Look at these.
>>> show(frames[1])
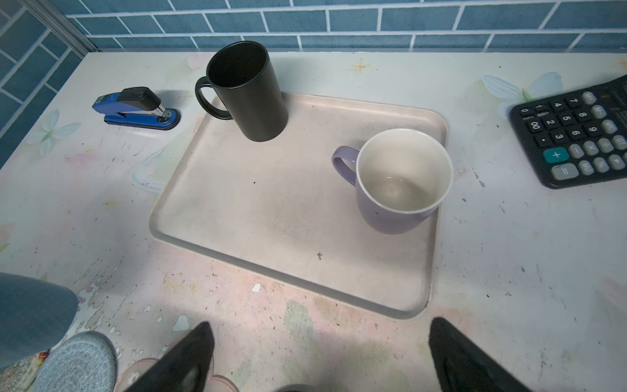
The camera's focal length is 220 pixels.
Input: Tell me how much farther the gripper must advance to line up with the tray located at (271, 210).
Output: It's 21.1 centimeters.
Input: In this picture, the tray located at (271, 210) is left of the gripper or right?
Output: Left.
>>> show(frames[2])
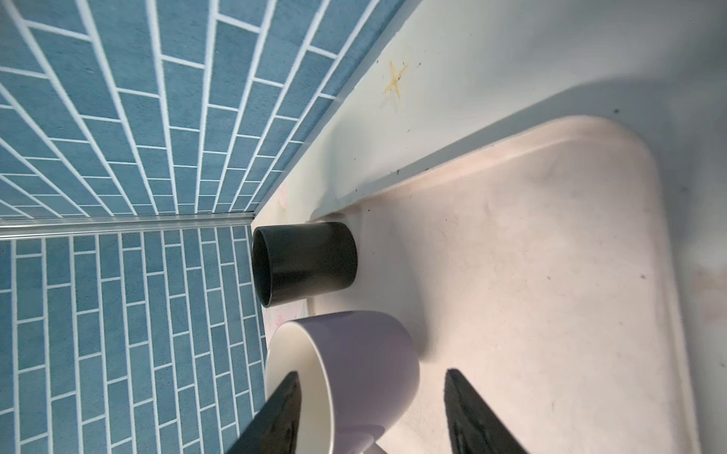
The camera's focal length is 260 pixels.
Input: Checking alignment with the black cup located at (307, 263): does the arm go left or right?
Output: I'd say left.
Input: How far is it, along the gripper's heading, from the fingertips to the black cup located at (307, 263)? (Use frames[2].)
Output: About 16.1 centimeters, forward only.
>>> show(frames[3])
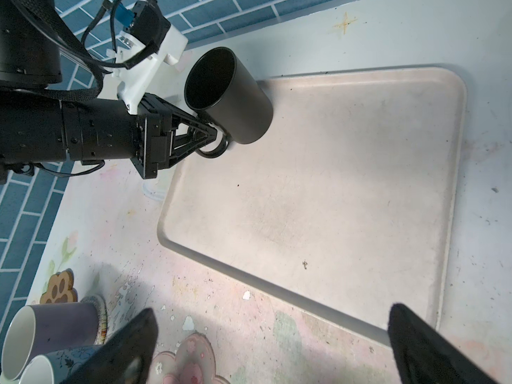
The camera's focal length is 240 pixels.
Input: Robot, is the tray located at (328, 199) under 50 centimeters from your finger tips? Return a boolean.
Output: true
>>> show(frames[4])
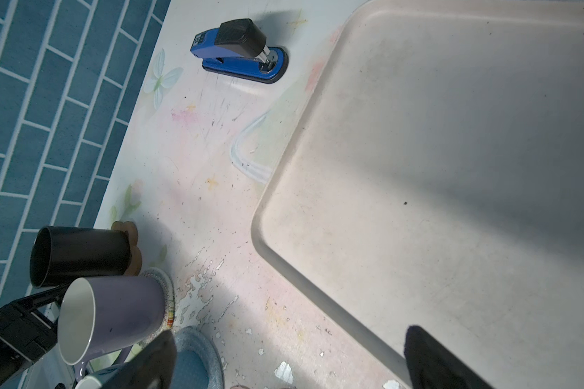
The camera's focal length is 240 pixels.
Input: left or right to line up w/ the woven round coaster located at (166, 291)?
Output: Easy: left.
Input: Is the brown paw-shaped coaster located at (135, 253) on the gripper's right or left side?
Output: It's left for the brown paw-shaped coaster located at (135, 253).
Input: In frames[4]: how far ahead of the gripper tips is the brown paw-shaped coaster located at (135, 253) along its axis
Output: Estimated 25.6 centimeters.
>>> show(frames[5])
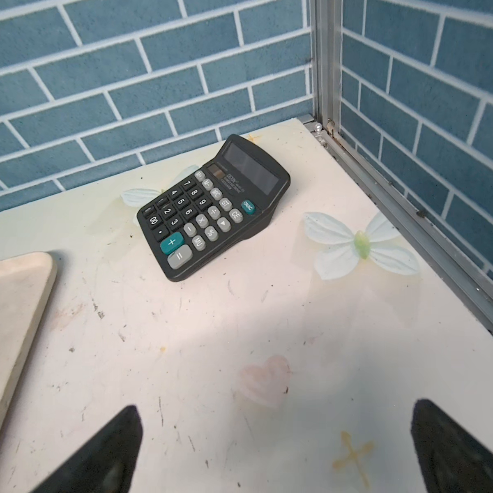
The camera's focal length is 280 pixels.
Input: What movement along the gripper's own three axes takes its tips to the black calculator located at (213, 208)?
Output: Roughly 5.7 centimeters left, 0.2 centimeters up and 21.0 centimeters forward.
